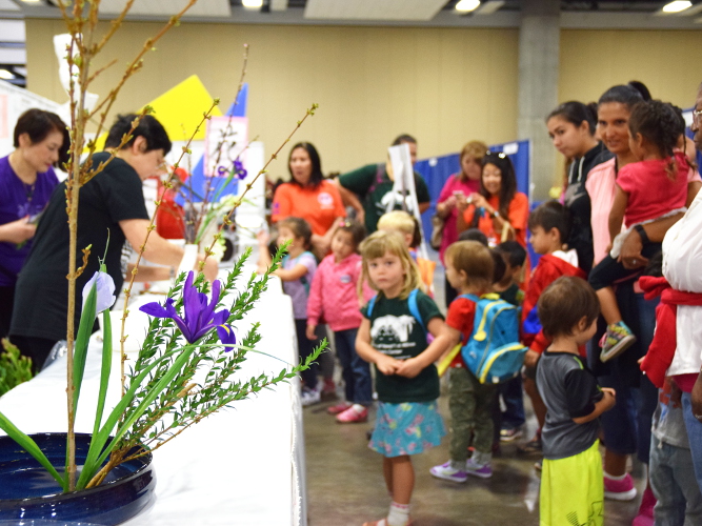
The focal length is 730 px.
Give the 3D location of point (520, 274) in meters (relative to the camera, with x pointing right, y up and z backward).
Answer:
(0.80, -0.05, -3.48)

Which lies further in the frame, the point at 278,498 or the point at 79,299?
the point at 79,299

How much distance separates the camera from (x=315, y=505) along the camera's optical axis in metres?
2.54

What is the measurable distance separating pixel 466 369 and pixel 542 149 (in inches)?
334

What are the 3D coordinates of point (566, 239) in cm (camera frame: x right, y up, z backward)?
(81, 9, -274)

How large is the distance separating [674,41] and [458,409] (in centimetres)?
1066

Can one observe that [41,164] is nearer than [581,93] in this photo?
Yes

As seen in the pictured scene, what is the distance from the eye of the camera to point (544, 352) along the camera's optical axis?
7.03 ft

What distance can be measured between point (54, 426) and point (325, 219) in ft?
10.2

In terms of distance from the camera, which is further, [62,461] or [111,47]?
[111,47]

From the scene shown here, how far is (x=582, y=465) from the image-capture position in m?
2.01

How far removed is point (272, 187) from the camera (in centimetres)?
829

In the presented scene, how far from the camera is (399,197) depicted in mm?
4095

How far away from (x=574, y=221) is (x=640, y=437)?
32.8 inches

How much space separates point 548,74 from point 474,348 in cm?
890

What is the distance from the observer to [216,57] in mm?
10747

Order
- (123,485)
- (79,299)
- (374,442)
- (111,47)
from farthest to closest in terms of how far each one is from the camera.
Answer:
(111,47)
(374,442)
(79,299)
(123,485)

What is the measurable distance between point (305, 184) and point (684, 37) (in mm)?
9617

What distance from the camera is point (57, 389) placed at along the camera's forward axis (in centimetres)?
129

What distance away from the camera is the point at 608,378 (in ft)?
7.84

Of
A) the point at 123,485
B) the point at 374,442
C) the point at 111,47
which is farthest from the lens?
the point at 111,47

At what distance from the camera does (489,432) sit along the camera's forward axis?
2.77m

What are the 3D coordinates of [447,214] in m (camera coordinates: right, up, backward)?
(0.55, 0.28, -4.17)
